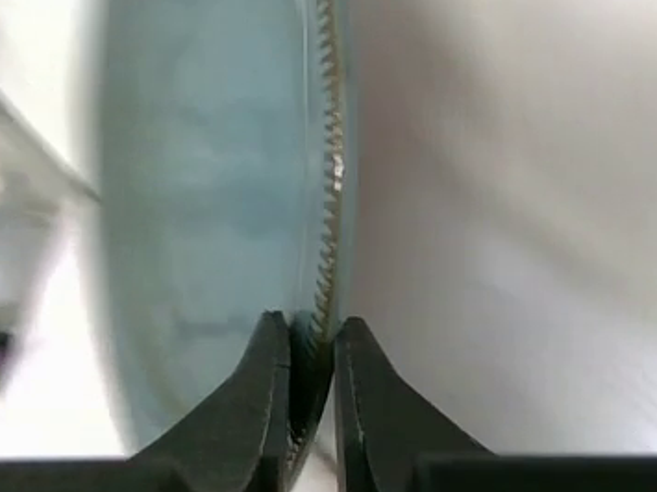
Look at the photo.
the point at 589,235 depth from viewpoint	0.206m
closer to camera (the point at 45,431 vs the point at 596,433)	the point at 596,433
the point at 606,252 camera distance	0.204m
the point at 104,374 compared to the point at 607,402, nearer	the point at 607,402
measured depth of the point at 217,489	0.067m
